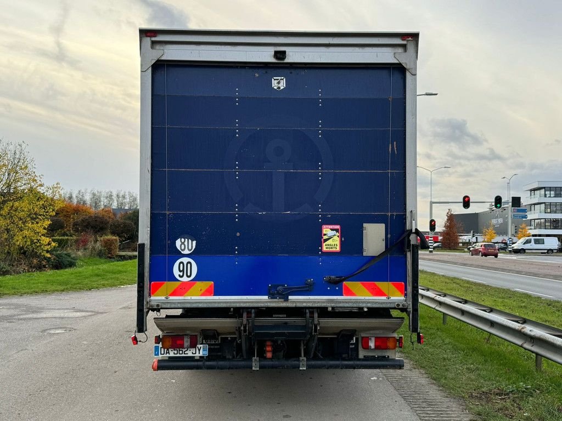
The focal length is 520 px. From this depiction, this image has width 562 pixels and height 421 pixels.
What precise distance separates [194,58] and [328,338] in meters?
3.23

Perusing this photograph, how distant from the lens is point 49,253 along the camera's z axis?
26844 millimetres

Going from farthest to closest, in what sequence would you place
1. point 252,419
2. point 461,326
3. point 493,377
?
point 461,326
point 493,377
point 252,419

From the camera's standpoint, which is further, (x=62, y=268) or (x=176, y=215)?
(x=62, y=268)

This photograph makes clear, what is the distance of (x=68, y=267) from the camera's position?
27.9m

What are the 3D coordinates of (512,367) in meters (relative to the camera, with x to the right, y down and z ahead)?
(2.95, 2.00, 6.60)

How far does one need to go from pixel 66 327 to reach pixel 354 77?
8.07m

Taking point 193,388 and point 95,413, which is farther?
point 193,388

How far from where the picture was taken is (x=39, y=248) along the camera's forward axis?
25.2m

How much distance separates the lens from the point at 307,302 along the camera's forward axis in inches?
199

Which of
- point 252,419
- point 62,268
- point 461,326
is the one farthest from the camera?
point 62,268

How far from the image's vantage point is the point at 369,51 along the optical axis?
5211 mm

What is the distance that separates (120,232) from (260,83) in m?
40.8

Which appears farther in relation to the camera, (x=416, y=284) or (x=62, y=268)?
(x=62, y=268)

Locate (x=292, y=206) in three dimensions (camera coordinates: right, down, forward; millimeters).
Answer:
(117, -41, 5145)

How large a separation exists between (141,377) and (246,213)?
2.93m

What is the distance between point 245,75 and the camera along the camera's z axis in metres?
5.23

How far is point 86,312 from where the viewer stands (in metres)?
12.5

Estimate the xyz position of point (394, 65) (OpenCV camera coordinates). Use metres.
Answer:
(1.15, -1.47, 5.24)

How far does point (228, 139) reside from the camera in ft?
17.0

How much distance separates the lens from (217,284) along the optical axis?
5.08 meters

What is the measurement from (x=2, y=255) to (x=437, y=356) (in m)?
22.3

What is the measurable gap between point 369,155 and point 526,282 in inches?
798
